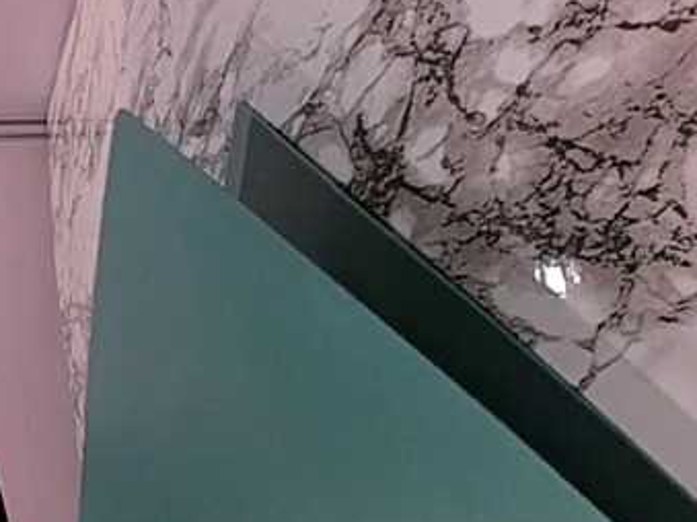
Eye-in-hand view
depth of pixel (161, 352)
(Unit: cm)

22.7

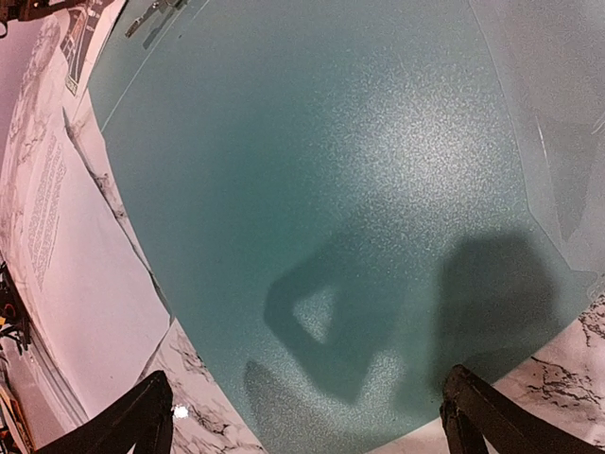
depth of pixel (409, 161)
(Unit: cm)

10.5

